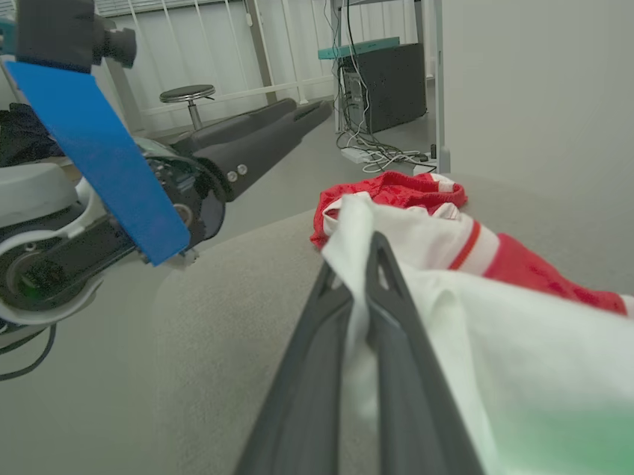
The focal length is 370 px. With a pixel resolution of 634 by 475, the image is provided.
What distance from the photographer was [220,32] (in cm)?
248.1

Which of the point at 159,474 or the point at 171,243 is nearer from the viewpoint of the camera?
the point at 171,243

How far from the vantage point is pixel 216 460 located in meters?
0.25

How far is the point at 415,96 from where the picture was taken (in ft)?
7.10

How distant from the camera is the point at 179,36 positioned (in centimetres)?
242.0

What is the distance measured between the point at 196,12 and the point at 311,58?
2.692ft

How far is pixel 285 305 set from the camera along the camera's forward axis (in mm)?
354

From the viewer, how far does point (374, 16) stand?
2816mm

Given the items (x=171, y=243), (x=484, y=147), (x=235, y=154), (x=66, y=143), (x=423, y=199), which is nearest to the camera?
(x=66, y=143)

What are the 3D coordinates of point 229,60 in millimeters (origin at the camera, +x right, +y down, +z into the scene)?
(-606, -1236, 2586)

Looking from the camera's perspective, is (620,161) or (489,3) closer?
(620,161)

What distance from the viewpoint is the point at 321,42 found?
2.71 metres

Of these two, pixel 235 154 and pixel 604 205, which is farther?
pixel 604 205

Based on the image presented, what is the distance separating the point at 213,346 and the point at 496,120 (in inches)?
31.61

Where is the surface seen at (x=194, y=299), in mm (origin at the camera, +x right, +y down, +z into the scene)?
(-129, 66, 409)

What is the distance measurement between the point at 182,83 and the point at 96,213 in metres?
2.74

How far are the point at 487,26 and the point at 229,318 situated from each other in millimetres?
815

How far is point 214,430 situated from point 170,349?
0.11 metres

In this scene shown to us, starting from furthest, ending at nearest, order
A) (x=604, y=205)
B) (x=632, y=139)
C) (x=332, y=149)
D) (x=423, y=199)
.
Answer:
(x=332, y=149), (x=604, y=205), (x=632, y=139), (x=423, y=199)

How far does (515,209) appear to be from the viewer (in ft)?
1.40

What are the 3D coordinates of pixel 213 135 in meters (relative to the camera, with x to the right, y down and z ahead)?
(-0.063, -0.063, 0.231)

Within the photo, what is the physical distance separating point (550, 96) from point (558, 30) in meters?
0.12

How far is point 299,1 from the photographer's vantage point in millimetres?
2528
